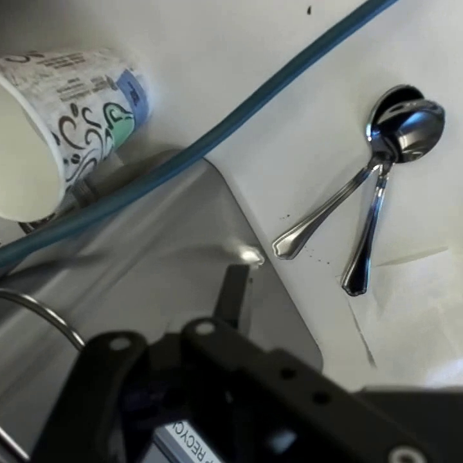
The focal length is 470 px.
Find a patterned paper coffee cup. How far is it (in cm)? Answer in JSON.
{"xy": [97, 112], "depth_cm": 26.4}
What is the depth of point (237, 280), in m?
0.14
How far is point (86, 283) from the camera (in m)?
0.23
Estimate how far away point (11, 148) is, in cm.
24.8
